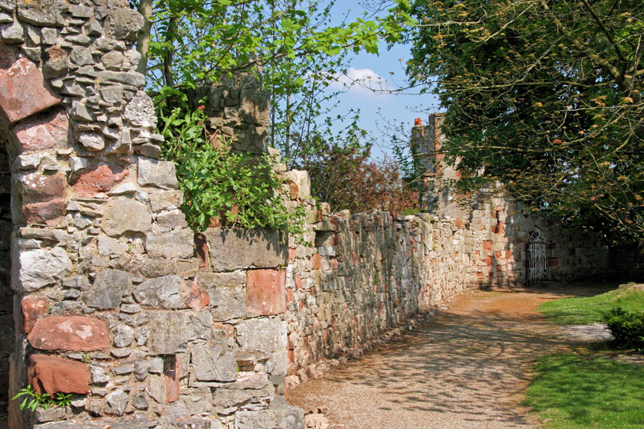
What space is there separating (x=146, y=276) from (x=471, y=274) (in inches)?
760

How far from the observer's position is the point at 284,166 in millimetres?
7816

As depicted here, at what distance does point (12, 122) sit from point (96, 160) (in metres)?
0.57

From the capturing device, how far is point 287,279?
8.12 m

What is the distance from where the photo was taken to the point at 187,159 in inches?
193

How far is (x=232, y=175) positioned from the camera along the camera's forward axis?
527 cm

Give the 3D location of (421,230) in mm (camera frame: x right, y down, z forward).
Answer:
(2670, 443, 16312)

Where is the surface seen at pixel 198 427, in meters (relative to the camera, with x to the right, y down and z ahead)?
(-0.87, 1.52, 4.31)

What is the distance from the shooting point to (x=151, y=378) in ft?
13.3

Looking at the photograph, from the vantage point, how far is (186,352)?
4.46m

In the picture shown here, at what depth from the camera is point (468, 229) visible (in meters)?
22.4

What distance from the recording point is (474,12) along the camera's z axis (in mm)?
11062

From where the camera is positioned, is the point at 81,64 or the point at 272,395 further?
the point at 272,395

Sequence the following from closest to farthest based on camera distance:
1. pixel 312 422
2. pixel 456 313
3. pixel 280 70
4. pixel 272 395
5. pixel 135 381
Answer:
pixel 135 381, pixel 272 395, pixel 312 422, pixel 280 70, pixel 456 313

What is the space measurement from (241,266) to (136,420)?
71.9 inches

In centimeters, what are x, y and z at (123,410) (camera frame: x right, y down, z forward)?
(-128, 126, 390)

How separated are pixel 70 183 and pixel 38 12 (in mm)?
1131

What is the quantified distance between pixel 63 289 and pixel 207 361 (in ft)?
4.14

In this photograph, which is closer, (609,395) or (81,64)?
(81,64)

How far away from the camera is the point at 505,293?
21.2 meters

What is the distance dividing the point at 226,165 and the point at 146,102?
43.5 inches

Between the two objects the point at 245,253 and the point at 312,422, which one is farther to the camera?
the point at 312,422

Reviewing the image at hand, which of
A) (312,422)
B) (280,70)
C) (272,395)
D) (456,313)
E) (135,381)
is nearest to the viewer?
(135,381)
